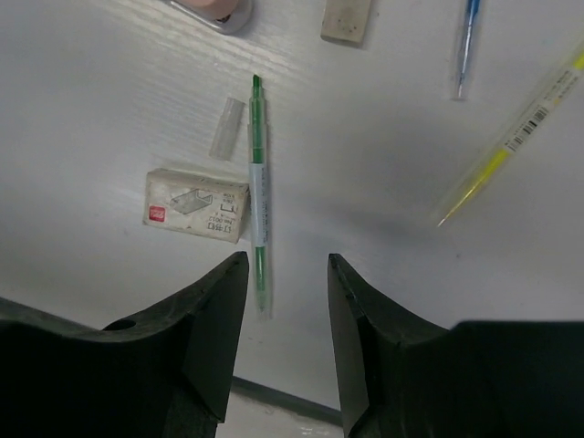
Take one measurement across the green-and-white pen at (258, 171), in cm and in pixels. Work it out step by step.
Actual span ~ 14.5 cm
Edge pixels: (256, 76), (262, 318)
Span in the image = sqrt((262 - 256)**2 + (318 - 76)**2) = 242 px
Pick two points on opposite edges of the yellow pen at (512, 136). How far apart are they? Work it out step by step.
Actual span ~ 1.1 cm
Edge pixels: (506, 131), (523, 145)
Span in the image = sqrt((523 - 506)**2 + (145 - 131)**2) = 22 px
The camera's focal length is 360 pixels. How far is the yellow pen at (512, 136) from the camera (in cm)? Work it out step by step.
Depth = focal length * actual span / span in the image = 360 * 1.1 / 22 = 18.0 cm
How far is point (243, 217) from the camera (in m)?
0.201
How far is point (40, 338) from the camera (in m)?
0.038
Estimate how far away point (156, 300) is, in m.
0.230
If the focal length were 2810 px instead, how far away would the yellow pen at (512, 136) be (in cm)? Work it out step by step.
Depth = focal length * actual span / span in the image = 2810 * 1.1 / 22 = 140.5 cm
